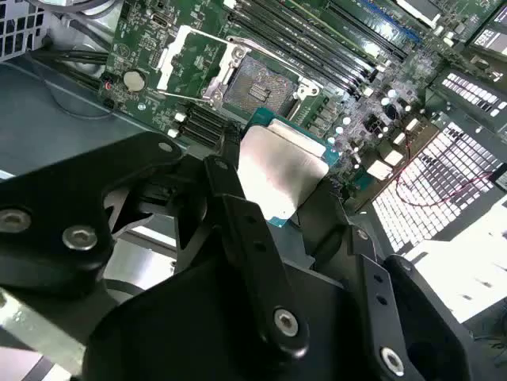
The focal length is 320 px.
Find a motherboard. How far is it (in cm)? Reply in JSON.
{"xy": [345, 69], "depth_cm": 29.8}
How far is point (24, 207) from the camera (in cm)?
6.4
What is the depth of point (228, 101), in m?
0.318
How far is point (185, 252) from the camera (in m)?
0.100
